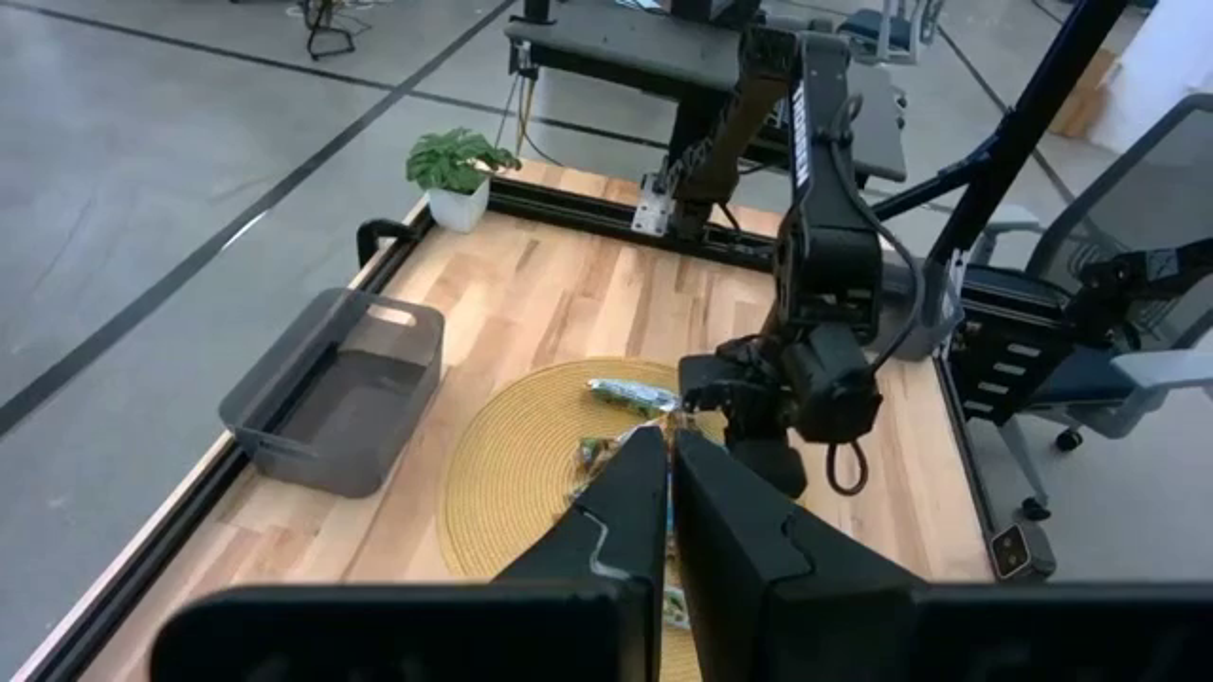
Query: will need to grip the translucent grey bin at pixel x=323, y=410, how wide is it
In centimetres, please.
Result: About 15.5 cm
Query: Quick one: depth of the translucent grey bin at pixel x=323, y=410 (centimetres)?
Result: About 59.6 cm
